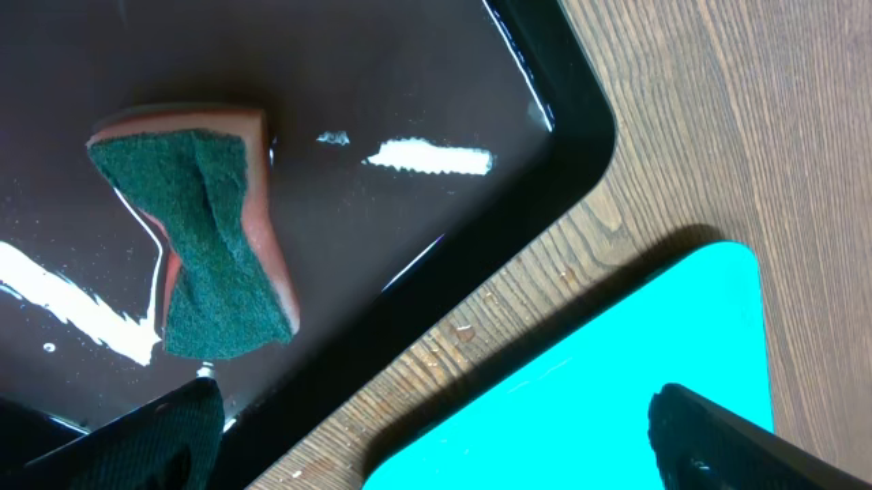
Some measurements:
Input: What translation, sideways and vertical only, points the jaws at the light blue plate at x=549, y=433? A rough figure will do.
Output: 8 cm to the right and 18 cm down.
Input: The sponge at x=180, y=161, left of the hand or right of it?
Output: The sponge at x=180, y=161? left.
Input: Robot, is the dark tray at x=386, y=70 under 20 cm from your finger tips?
Output: Yes.
Input: If we only count the gripper's forward direction, how far is the sponge at x=180, y=161 from the fingertips? A rough figure will do.
Output: 7 cm along the approach axis.
Input: According to the camera on the gripper, do we move up or down to point at the sponge at x=180, y=161?
Output: It's up.
